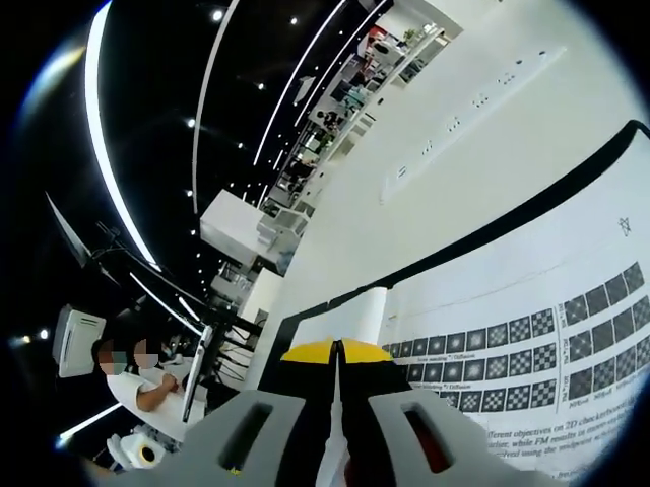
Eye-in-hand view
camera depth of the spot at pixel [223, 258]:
4.53 metres
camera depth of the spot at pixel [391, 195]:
0.21 metres
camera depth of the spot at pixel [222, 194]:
4.42 metres
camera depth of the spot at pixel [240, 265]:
4.57 metres
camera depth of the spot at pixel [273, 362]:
0.27 metres
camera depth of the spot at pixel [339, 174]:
0.67 metres
